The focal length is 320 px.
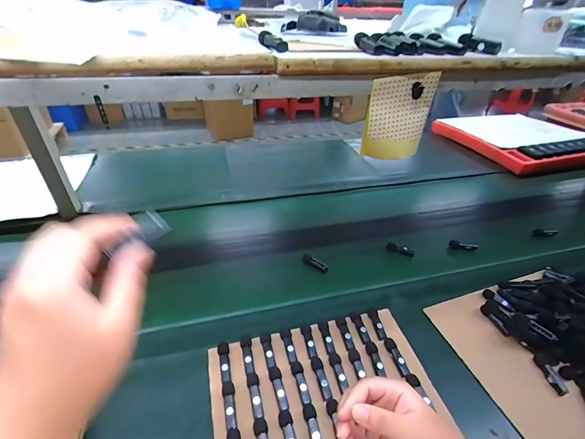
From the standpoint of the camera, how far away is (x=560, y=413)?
1.587 ft

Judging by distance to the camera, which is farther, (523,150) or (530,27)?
(523,150)

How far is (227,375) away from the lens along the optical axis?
503mm

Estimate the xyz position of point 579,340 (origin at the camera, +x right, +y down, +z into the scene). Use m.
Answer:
(0.475, 0.200, 0.520)

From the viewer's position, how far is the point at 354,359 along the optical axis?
53.0 centimetres

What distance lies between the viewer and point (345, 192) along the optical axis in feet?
3.457

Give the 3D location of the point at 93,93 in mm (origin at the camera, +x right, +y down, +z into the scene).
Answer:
(-213, -135, 337)

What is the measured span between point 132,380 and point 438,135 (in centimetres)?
140.6

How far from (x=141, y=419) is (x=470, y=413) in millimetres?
493

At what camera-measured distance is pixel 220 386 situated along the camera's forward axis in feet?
1.605

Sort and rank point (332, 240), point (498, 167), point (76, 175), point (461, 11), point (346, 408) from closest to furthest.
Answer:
point (346, 408) → point (461, 11) → point (332, 240) → point (76, 175) → point (498, 167)

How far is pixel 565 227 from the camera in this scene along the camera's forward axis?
992 mm

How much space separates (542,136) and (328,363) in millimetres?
1464

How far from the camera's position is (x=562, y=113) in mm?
1327

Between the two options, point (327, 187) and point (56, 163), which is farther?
point (327, 187)

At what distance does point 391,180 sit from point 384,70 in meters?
0.686

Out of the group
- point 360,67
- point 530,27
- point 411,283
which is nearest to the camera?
point 360,67

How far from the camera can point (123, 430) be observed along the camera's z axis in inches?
17.56

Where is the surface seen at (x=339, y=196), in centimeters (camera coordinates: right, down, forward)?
(15.8, -7.9, 106.0)

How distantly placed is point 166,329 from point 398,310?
0.440 metres

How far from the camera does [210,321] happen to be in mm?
585

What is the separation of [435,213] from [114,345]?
3.201ft

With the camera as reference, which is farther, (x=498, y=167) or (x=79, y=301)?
(x=498, y=167)
